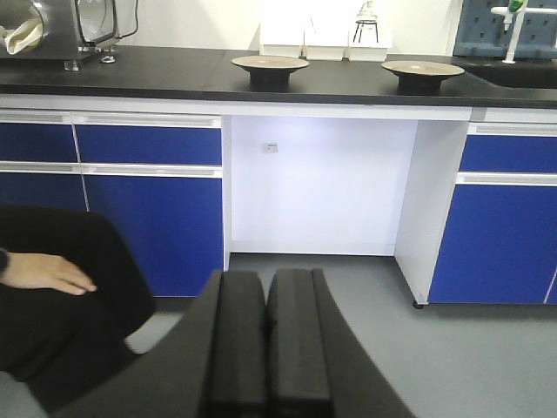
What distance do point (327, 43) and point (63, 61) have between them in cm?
88.1

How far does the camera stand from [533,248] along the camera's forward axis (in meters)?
1.32

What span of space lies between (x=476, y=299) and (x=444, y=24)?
106.2cm

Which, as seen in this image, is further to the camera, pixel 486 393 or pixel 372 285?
pixel 372 285

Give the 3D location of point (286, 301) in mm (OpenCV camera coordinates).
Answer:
(4, 24, 94)

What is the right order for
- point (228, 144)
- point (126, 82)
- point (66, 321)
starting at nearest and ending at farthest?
point (66, 321), point (126, 82), point (228, 144)

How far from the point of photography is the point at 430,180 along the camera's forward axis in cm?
139.8

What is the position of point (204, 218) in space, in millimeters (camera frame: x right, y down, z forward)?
(-188, 82, 1276)

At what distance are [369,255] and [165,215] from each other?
2.961ft

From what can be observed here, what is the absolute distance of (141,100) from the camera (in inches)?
43.64

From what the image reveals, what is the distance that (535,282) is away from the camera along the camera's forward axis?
4.510 feet

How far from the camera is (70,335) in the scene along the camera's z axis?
740mm

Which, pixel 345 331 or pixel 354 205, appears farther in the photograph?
pixel 354 205

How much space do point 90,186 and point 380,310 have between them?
40.03 inches

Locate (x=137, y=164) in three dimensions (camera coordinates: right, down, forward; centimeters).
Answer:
(-35.9, -7.3, 119.6)

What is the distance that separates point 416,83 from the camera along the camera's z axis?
3.849 feet

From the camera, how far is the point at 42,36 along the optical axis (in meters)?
1.19

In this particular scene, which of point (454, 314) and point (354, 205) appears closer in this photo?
point (454, 314)

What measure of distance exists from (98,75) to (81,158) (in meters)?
0.24

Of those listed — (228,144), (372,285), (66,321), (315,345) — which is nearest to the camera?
(315,345)

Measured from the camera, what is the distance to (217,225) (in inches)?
50.77

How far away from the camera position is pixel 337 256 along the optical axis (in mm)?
1765

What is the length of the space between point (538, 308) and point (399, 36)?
44.65 inches
